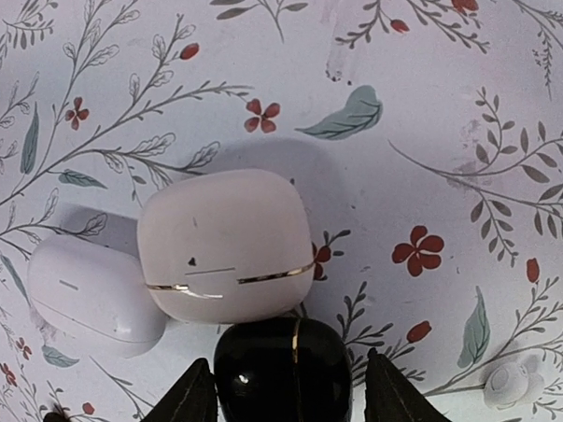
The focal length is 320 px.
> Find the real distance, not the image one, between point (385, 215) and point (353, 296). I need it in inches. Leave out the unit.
1.1
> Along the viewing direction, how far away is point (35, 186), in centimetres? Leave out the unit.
12.1
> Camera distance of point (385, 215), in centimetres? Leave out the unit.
9.8
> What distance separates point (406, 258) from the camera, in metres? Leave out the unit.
0.097
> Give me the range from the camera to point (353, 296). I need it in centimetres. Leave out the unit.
10.1
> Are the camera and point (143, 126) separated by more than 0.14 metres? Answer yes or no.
No
